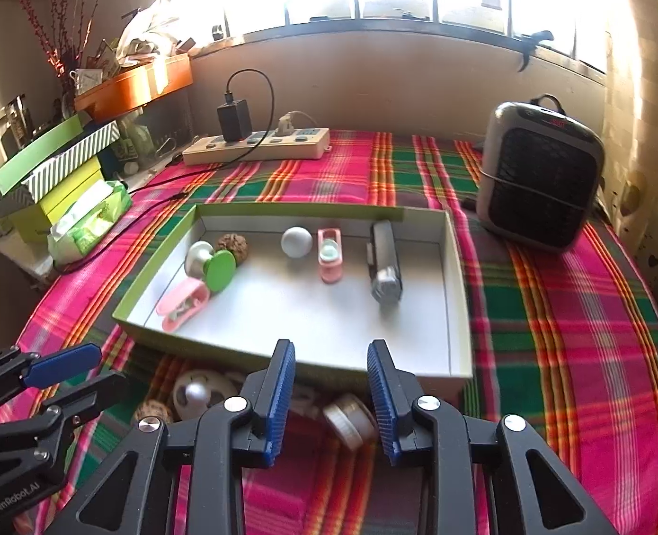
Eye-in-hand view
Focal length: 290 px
point-to-point distance the green-edged white tray @ (454, 289)–the white ball @ (296, 242) (meters): 0.13
the white round toy @ (196, 391) distance to camera (meters): 0.14
nearest to cam (the small white cap @ (350, 420)|the pink clip @ (184, 302)): small white cap
the grey heater @ (539, 180) depth value (meters): 0.19
which nearer the walnut @ (232, 243) or the green-edged white tray @ (454, 289): green-edged white tray
depth at the white ball @ (296, 242) (meters): 0.24
depth reading for the surface at (289, 247) (meters): 0.24
the pink clip @ (184, 302) distance from the walnut @ (232, 243) (meters): 0.07
